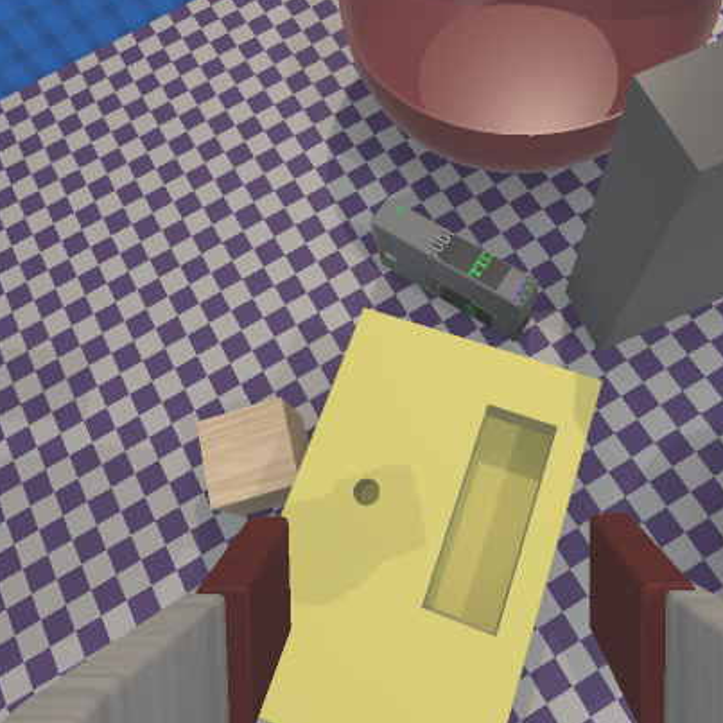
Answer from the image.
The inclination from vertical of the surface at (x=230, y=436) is 90 degrees.
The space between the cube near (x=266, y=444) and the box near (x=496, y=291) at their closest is 0.09 meters.
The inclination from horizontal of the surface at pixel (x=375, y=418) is 0 degrees.
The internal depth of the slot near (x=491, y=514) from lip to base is 0.02 meters.
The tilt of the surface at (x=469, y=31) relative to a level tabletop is 0 degrees.
